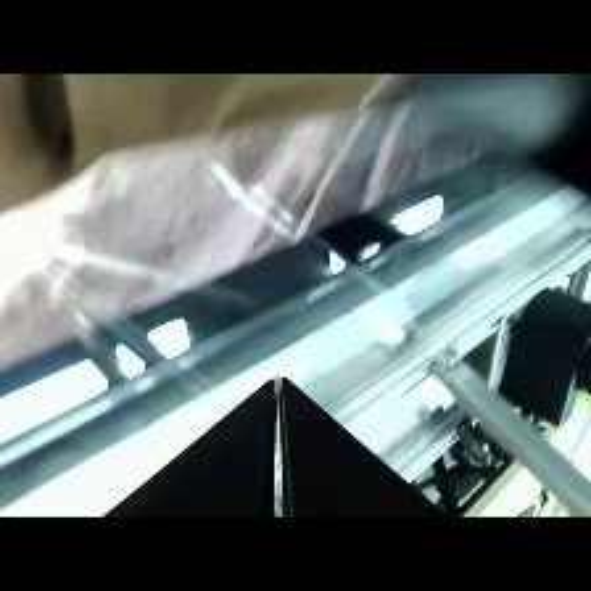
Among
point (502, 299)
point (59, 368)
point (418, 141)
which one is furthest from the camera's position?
point (502, 299)

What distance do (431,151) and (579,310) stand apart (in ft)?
0.921

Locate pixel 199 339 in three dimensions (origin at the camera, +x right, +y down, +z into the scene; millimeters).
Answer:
(-46, 20, 379)

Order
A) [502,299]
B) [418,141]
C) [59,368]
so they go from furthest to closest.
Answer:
[502,299] > [418,141] > [59,368]

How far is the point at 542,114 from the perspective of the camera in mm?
565

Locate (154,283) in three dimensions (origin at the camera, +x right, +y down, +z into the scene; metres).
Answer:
(-0.064, -0.012, 0.335)

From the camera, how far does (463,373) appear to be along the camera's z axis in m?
0.550

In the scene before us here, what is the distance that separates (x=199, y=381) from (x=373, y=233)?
0.566ft

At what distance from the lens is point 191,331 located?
0.371 meters

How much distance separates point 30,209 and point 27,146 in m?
0.027

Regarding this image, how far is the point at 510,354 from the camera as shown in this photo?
0.671 meters

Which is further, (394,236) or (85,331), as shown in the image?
(394,236)

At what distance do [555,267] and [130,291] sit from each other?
1.744ft

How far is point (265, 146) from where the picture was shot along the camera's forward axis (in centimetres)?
34.6

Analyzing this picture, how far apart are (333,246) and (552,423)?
1.238ft

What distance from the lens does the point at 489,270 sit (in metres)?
0.608

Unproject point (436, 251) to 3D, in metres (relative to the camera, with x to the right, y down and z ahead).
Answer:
(0.134, -0.045, 0.528)

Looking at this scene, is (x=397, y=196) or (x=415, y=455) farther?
(x=415, y=455)

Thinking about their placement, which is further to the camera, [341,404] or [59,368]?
[341,404]

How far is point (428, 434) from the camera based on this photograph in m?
0.649

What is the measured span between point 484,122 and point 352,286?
0.177 meters

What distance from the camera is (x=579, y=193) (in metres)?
0.691

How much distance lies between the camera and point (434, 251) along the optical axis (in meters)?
0.526
